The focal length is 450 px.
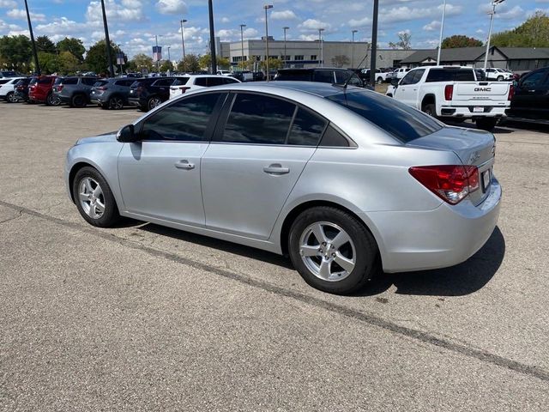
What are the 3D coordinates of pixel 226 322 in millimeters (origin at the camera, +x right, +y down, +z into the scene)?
(-341, 831, 3250)

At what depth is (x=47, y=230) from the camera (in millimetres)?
5254

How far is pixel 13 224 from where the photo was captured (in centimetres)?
549

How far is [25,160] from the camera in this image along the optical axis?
993 cm

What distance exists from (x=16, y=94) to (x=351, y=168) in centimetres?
3731

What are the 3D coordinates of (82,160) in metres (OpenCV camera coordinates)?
(-2.13, -0.51, 5.05)

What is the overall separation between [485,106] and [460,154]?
9.72 m

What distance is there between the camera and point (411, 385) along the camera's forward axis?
2.57 m

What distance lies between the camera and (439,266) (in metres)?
3.30

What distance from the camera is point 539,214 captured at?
218 inches

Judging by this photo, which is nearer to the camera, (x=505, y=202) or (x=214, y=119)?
(x=214, y=119)

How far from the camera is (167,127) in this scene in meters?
4.47

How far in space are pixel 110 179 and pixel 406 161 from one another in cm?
317

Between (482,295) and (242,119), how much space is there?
245cm

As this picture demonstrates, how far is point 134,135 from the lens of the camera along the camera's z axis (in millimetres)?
4562

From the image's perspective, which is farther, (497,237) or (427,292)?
(497,237)

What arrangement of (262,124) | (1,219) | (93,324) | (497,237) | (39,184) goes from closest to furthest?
(93,324) → (262,124) → (497,237) → (1,219) → (39,184)

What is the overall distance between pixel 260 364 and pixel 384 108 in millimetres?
2407

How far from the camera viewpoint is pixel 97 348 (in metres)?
2.95

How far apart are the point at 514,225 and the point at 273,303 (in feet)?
10.6

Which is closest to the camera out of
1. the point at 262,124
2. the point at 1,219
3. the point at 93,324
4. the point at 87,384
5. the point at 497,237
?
the point at 87,384

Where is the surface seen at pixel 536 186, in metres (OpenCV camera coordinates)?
(3.94, -0.29, 6.84)

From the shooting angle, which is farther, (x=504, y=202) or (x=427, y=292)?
(x=504, y=202)
